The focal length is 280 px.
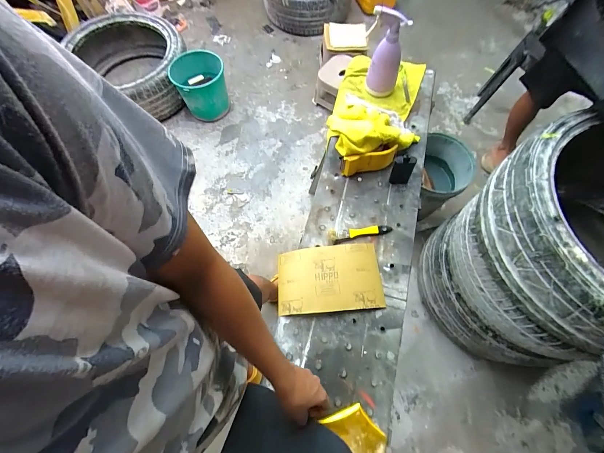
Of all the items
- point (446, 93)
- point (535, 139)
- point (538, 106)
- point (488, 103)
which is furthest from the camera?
point (446, 93)

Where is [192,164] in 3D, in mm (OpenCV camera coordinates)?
(-104, -59, 270)

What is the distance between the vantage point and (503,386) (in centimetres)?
111.2

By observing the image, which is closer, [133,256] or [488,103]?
[133,256]

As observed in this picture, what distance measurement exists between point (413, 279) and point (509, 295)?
0.48m

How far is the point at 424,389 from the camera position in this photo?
1.13 metres

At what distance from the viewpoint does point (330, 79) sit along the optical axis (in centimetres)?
156.1

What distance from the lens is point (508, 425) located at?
1.06m

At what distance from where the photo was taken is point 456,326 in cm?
106.4

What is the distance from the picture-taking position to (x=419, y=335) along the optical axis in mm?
1218

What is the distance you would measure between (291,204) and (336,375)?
3.225ft

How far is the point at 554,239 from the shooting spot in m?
0.61

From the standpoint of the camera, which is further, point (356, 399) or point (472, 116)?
point (472, 116)

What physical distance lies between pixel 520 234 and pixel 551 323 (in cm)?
24.2

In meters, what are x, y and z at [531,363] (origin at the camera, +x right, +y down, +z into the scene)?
(0.792, 0.473, 0.976)

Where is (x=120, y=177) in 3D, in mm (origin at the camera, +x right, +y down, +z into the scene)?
(-117, -31, 182)

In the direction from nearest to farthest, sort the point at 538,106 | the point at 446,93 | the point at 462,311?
the point at 462,311 < the point at 538,106 < the point at 446,93

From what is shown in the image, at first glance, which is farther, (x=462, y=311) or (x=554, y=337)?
(x=462, y=311)

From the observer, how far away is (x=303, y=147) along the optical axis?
5.148 ft

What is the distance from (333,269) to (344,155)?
266 mm

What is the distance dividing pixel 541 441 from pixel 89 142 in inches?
61.81

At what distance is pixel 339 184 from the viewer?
27.78 inches
